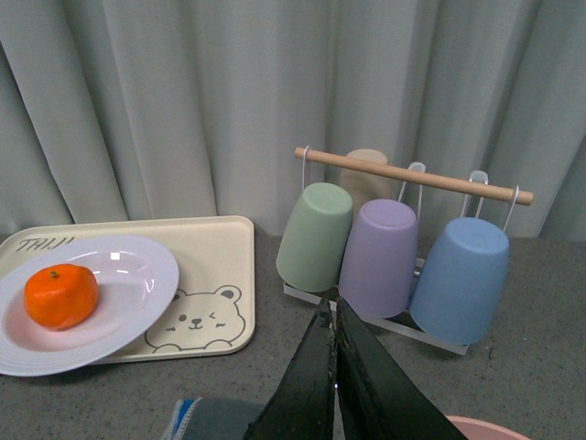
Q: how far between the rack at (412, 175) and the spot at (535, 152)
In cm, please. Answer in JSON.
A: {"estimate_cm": 27.7}
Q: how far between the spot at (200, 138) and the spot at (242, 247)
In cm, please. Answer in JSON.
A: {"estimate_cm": 17.3}
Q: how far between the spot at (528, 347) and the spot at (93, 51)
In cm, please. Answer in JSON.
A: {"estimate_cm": 64.1}
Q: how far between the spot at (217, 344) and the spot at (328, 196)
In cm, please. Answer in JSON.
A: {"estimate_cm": 20.8}
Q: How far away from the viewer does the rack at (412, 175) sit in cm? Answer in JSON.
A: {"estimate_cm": 38.9}
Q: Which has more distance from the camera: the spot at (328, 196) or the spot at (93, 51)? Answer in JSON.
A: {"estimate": "spot at (93, 51)"}
